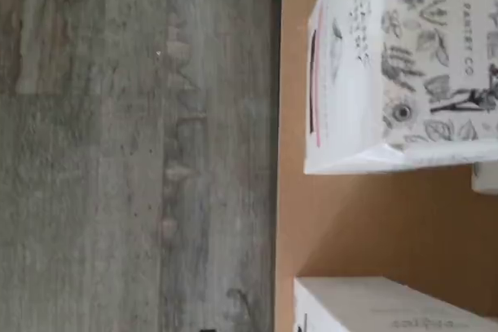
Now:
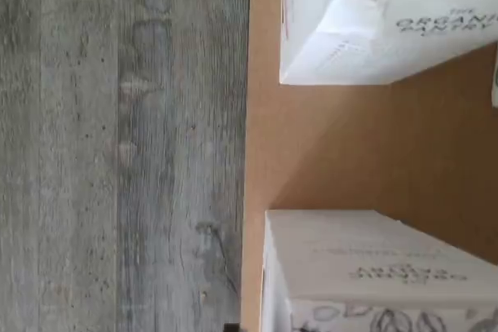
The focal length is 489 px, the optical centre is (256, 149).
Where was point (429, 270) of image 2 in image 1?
[440, 321]
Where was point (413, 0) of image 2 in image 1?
[426, 152]
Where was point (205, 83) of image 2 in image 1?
[235, 169]
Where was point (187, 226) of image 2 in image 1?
[219, 292]
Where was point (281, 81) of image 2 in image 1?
[306, 172]
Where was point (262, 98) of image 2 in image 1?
[290, 185]
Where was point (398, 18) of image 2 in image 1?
[414, 158]
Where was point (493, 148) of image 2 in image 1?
[474, 225]
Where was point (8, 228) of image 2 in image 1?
[65, 296]
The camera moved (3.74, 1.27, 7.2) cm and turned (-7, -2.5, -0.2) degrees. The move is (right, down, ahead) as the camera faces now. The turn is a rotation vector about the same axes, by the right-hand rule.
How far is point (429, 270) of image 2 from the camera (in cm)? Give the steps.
Match in image 1: (440, 321)
Lens distortion: small
With the camera's turn undone = (440, 321) rotated by (7, 2.5, 0.2) degrees = (457, 259)
Shift in x = 457 - 429 = 28 px
Pixels from centre = 457 - 256 = 201 px
Depth = (focal length · move right - pixels from centre · move ahead) / shift = (489 · 3.74 - 201 · 7.2) / 28 = (1828.86 - 1447.2) / 28 = 381.66 / 28 = 13.6 cm
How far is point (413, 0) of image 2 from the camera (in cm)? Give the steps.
Match in image 1: (426, 152)
Lens distortion: small
With the camera's turn undone = (426, 152) rotated by (7, 2.5, 0.2) degrees = (452, 92)
Shift in y = 92 - 0 = 92 px
Pixels from centre = 92 - 149 = -57 px
Depth = (focal length · move down - pixels from centre · move ahead) / shift = (489 · 1.27 - (-57) · 7.2) / 92 = (621.03 - (-410.4)) / 92 = 1031.43 / 92 = 11.2 cm
